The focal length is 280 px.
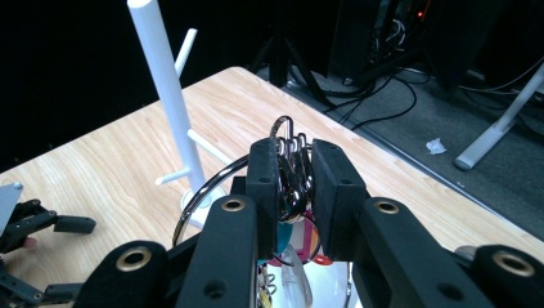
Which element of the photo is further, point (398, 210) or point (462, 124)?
point (462, 124)

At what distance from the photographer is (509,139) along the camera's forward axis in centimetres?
136.6

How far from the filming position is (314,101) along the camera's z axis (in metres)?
1.574

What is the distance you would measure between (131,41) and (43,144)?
1.461 ft

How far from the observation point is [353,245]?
8.0 centimetres

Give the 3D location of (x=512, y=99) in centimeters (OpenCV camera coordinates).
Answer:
(134.4, -30.2, 155.6)

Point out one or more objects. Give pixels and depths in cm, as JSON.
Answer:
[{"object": "tall pole", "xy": [162, 81], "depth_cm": 22.7}]

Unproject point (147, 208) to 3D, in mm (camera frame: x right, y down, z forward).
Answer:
(-168, 73, 375)

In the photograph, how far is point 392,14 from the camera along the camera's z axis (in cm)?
156.1

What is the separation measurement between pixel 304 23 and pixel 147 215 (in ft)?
5.029

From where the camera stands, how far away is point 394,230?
0.063 metres

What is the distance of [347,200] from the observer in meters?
0.076

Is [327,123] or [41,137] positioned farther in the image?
[41,137]

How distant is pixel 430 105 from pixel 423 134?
26.7 cm

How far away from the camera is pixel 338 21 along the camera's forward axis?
1492 mm

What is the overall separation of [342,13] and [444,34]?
1.908 ft

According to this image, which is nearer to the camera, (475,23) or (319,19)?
(475,23)

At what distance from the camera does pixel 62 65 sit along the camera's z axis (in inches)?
32.47
